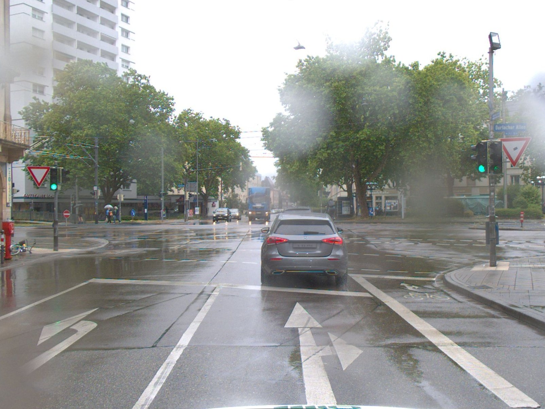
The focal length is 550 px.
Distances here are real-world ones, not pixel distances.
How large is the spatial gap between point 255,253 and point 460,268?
21.5 feet

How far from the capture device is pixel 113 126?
7410 centimetres

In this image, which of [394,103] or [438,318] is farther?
[394,103]

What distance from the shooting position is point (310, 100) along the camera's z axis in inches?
2165

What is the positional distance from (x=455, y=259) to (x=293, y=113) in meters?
44.5

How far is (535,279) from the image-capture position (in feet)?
34.3

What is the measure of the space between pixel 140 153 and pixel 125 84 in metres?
10.7

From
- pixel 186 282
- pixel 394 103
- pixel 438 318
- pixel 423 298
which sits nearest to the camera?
pixel 438 318

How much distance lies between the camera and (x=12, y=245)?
17.1 m

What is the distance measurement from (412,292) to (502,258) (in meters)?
5.39

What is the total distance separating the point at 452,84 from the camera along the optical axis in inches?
2170

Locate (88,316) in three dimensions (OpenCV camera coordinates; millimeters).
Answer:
(-2753, 1599, 8325)

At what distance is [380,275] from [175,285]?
4229mm

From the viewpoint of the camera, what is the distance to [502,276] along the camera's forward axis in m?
11.2

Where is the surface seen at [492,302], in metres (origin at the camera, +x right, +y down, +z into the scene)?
(3.48, 1.48, 8.61)

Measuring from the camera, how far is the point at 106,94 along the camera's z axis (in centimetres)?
7316

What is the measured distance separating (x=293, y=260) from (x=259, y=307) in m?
1.68

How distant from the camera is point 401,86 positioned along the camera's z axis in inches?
2055

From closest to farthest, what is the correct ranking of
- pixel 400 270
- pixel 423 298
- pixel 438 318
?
1. pixel 438 318
2. pixel 423 298
3. pixel 400 270

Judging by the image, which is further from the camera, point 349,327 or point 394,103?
point 394,103

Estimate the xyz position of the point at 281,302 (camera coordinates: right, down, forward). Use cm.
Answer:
(18, 176, 1037)

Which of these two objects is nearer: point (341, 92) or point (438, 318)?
point (438, 318)

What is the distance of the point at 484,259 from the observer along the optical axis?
16.5 metres
